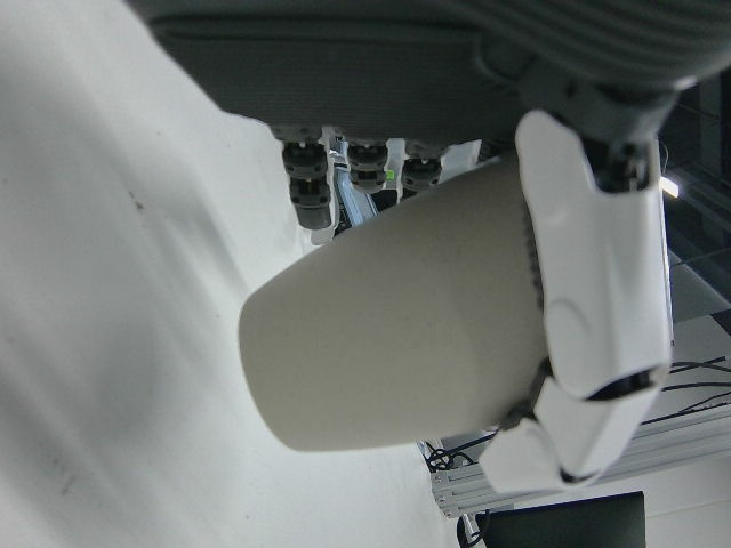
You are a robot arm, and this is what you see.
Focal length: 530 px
Operator: Check the photo: how much farther is point 466,497 than point 367,182?
Robot: 532 mm
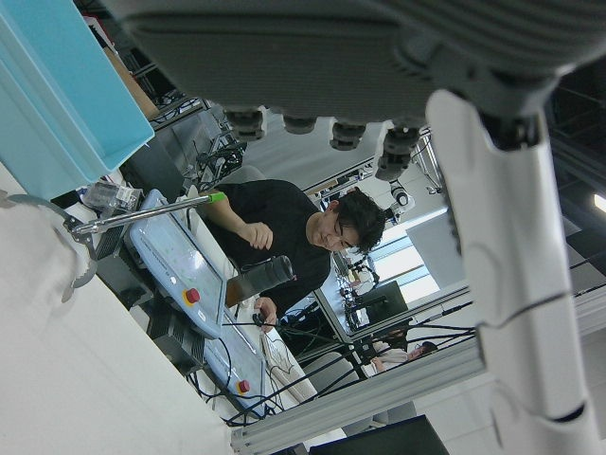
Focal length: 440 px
Operator: Check the photo: how much farther is point 291,294 than point 103,110?
Robot: 912 mm
